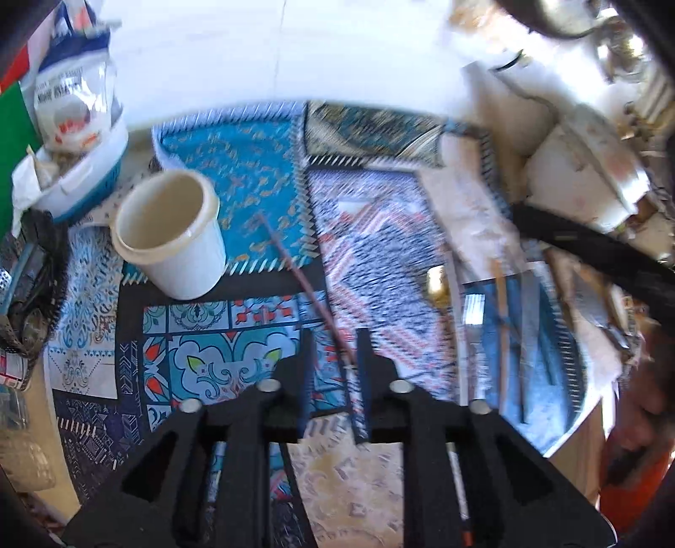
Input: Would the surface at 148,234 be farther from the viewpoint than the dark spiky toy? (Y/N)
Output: I can't see the dark spiky toy here.
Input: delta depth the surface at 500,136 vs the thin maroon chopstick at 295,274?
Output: Just about 13.9 centimeters.
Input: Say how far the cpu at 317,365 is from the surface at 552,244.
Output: I can't tell, because I don't see any cpu.
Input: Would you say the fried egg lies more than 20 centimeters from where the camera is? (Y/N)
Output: I can't tell, because I don't see any fried egg.
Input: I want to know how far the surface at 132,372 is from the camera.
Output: Roughly 17.7 centimeters from the viewpoint.
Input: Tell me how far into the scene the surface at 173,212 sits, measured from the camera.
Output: Roughly 19.1 centimeters.
